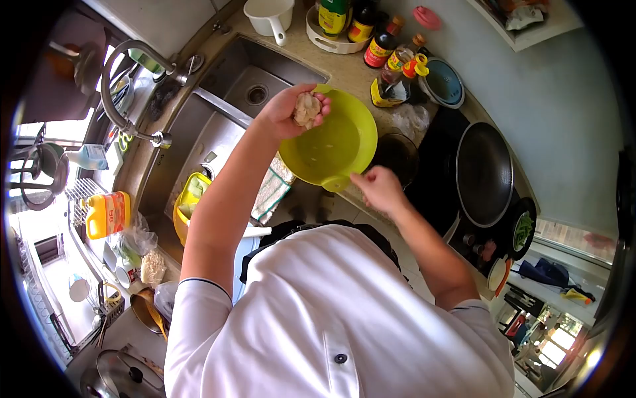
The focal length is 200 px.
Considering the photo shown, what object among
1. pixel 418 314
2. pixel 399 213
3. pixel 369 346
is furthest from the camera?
pixel 399 213

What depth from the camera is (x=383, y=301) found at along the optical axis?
8.60 inches

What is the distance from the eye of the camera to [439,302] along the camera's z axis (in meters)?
0.326

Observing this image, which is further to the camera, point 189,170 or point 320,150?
point 189,170

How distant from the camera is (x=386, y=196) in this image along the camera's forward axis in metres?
0.359

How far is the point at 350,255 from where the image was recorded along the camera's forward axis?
0.985 ft

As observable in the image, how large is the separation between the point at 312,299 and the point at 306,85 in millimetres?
351

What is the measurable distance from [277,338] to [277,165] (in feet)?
1.472

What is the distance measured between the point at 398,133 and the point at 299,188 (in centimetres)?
93.5

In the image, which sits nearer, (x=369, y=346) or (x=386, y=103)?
(x=369, y=346)

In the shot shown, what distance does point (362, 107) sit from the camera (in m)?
0.465

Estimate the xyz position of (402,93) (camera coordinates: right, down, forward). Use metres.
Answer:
(0.235, -0.300, 0.512)

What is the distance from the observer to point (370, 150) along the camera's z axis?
0.484m

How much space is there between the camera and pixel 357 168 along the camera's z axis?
48.9cm

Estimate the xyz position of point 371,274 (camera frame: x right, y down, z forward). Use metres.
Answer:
(0.068, 0.108, 0.260)

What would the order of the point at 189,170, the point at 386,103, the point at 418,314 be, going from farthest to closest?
the point at 189,170 → the point at 386,103 → the point at 418,314

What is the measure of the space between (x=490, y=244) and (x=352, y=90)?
0.826 m

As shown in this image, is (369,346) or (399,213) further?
(399,213)

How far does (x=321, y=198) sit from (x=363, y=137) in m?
0.855

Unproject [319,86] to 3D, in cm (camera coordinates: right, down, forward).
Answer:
(-0.5, -26.4, 44.3)

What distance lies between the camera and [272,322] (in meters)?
0.193

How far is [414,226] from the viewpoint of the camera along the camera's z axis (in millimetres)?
335

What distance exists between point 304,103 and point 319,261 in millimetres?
267
